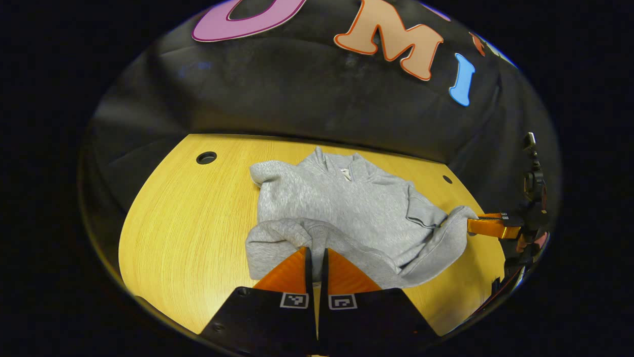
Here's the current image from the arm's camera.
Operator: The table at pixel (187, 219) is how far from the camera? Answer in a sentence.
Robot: Seen from the camera, the table at pixel (187, 219) lies at a depth of 189 millimeters.
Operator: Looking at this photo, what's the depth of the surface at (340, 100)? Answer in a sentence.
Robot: From the lens, the surface at (340, 100) is about 369 millimeters away.
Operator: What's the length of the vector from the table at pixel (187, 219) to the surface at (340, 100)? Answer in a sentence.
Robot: The segment joining the table at pixel (187, 219) and the surface at (340, 100) has a length of 434 millimeters.
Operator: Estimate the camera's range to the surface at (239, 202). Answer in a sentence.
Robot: The camera is separated from the surface at (239, 202) by 245 millimeters.
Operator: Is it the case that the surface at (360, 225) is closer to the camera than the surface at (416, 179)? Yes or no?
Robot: Yes
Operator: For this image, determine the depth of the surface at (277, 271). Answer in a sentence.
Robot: Seen from the camera, the surface at (277, 271) lies at a depth of 93 millimeters.
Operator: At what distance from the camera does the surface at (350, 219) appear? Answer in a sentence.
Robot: Seen from the camera, the surface at (350, 219) lies at a depth of 252 millimeters.
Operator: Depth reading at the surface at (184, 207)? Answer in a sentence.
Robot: The distance from the camera to the surface at (184, 207) is 203 millimeters.
